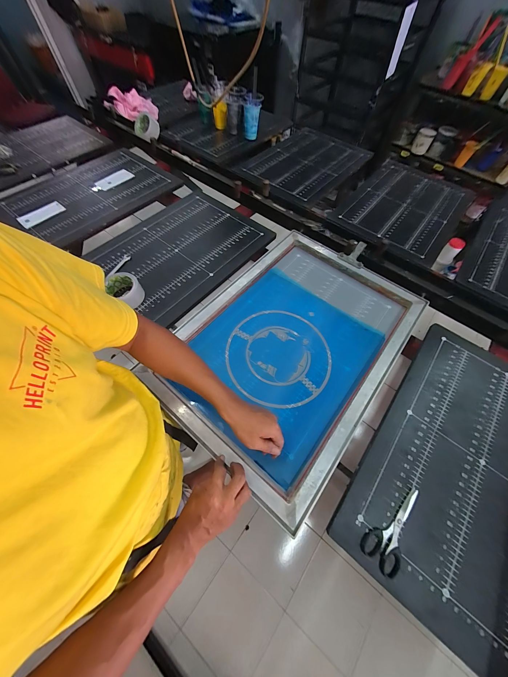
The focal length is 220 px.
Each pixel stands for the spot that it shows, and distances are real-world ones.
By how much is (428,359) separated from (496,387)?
163mm

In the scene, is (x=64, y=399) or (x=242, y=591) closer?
(x=64, y=399)

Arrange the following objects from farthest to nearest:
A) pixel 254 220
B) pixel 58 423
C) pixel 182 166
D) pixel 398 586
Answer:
1. pixel 182 166
2. pixel 254 220
3. pixel 398 586
4. pixel 58 423

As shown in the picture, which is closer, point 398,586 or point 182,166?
point 398,586

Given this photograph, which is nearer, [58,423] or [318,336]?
[58,423]

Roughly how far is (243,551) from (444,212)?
1.745 meters

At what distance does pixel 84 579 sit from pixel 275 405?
378 mm

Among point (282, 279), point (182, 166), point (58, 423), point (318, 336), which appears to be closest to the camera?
point (58, 423)

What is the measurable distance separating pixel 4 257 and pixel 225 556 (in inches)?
55.06

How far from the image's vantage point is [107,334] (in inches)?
12.10

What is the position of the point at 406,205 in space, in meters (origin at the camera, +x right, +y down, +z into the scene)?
(0.622, -0.545, 0.909)

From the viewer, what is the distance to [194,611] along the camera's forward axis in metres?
0.975

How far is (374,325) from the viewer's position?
62.9 cm

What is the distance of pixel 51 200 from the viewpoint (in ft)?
2.852

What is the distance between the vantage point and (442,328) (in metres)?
0.629

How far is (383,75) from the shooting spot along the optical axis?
1194mm

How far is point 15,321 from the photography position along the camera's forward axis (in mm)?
186

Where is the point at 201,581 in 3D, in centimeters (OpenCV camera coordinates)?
(-24.1, 110.6, 101.3)

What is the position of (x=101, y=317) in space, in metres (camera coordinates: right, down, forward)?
(-0.205, -0.027, 0.298)

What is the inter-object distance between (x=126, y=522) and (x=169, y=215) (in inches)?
35.60

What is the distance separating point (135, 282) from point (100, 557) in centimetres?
58.6

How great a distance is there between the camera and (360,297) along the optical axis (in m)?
0.660

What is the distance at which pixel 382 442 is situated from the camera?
1.582ft
